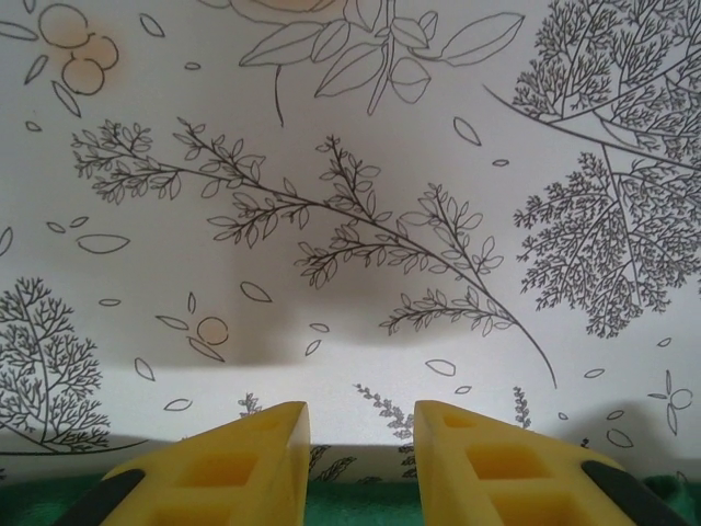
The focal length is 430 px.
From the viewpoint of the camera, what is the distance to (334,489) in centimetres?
11.2

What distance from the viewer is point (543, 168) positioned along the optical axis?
10.4cm

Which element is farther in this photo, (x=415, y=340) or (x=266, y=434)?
(x=415, y=340)

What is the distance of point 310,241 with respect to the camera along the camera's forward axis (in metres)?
0.102

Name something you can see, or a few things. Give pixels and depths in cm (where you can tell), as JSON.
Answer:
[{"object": "white tablecloth", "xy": [330, 164], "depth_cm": 9.9}, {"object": "dark green t-shirt", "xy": [362, 511]}]

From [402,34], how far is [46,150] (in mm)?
82

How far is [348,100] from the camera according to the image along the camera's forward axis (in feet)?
0.316

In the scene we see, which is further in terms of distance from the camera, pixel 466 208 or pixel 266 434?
pixel 466 208

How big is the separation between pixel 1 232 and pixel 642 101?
0.153 m

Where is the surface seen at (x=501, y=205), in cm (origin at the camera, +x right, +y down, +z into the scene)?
(3.6, -1.4, 10.5)

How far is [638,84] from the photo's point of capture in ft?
0.335

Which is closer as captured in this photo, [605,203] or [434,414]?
[434,414]

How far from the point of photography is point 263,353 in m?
0.106

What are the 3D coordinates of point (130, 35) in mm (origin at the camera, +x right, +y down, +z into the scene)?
(-47, -48, 89)

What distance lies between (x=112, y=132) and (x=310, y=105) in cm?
4.4

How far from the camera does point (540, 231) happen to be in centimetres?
10.7

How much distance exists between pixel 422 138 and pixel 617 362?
8.2cm

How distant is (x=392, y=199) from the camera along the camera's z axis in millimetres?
102
